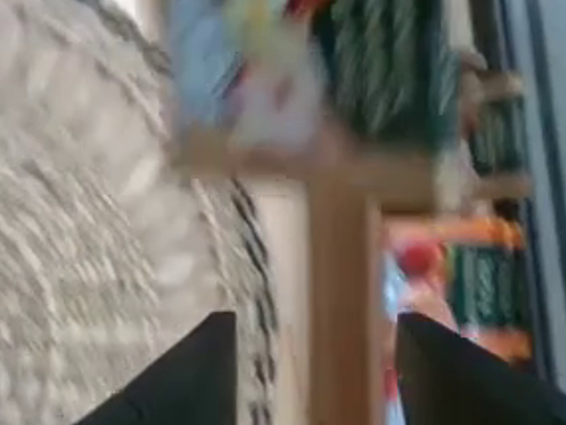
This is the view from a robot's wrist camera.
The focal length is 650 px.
[request] From the camera's viewpoint, is the point at (529, 28) closer in than the point at (2, 98)?
[reply] no
[request] Could you estimate how far the point at (408, 235) is from the camera? Tell me briefly.
[reply] 33.0 cm.
[request] Work out how far the point at (215, 118) is from the point at (2, 98). Answer in a sentence.
[reply] My estimate is 16.4 cm.
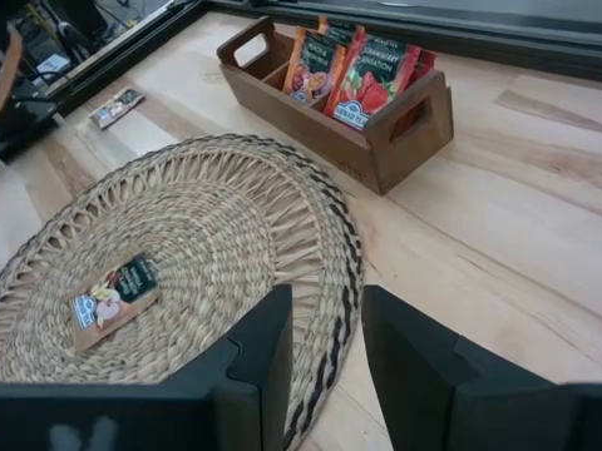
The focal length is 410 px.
[request] From the camera's viewpoint, is the point at (216, 150) closer in than the point at (404, 77)?
[reply] no
[request] Could you estimate how far the point at (14, 355) is from the camera? Tell me briefly.
[reply] 32.4 cm.
[request] Work out how far the point at (404, 77) is from the point at (552, 295). Answer in a sentence.
[reply] My estimate is 16.1 cm.
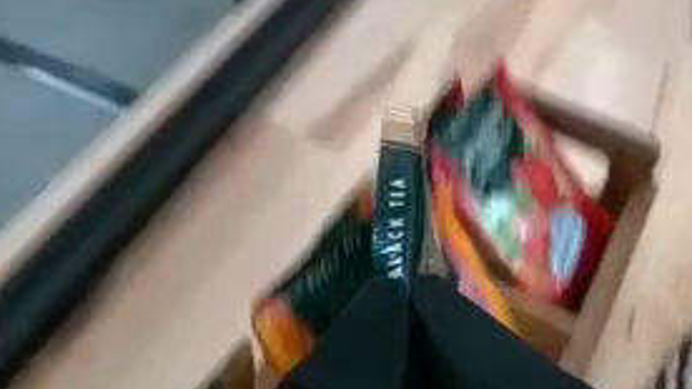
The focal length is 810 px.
[request] From the camera's viewpoint, is the point at (13, 109) closer in than the point at (557, 136)?
[reply] no
[request] Could you estimate how far the point at (116, 21) is from the camera? Tell me briefly.
[reply] 178.1 cm.
[request] Work out how far the point at (597, 18) is from the point at (557, 136). Answer in a sentence.
[reply] My estimate is 20.7 cm.
